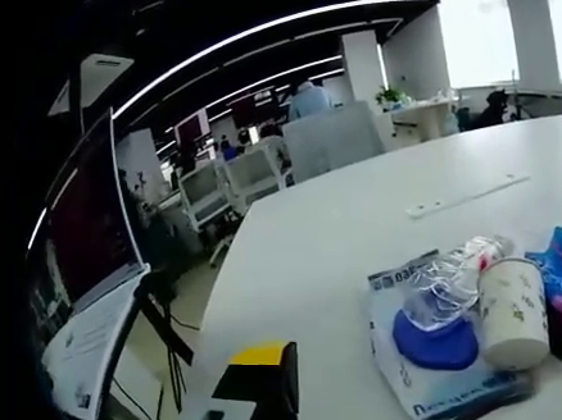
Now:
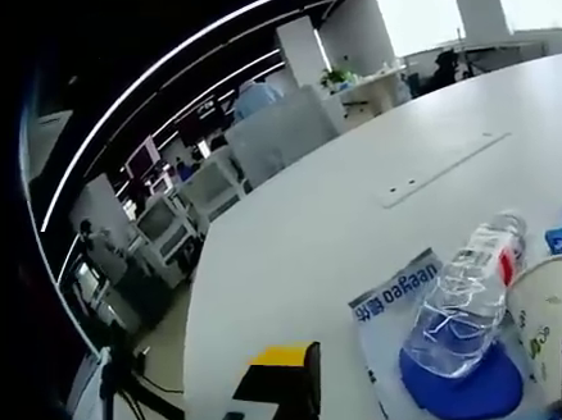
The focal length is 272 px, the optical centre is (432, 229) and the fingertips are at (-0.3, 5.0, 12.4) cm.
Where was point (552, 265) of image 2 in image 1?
[507, 263]
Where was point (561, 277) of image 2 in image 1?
[511, 270]
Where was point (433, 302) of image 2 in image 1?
[427, 279]
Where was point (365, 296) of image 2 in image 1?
[381, 273]
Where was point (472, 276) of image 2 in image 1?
[458, 266]
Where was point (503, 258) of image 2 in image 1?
[483, 258]
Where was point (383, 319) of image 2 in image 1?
[390, 291]
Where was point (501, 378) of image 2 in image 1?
[463, 344]
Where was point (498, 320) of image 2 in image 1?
[470, 303]
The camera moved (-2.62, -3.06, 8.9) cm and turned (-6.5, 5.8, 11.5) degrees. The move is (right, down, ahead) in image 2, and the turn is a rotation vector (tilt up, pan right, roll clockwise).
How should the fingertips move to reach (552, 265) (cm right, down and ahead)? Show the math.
Match in image 1: (507, 263)
Lens distortion: too large to triangulate
Depth: about 15.3 cm
Right of the camera: about 7.3 cm
Down from the camera: about 2.2 cm
Offset = (right, down, depth) - fingertips = (7.3, 2.2, 15.3) - (-0.3, 5.0, 12.4) = (7.6, -2.8, 2.9) cm
Between the fingers? no
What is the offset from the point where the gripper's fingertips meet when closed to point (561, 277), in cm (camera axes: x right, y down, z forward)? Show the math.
Match in image 1: (511, 270)
Lens distortion: too large to triangulate
Depth: about 14.5 cm
Right of the camera: about 7.5 cm
Down from the camera: about 2.8 cm
Offset = (right, down, depth) - fingertips = (7.5, 2.8, 14.5) - (-0.3, 5.0, 12.4) = (7.8, -2.2, 2.1) cm
Between the fingers? no
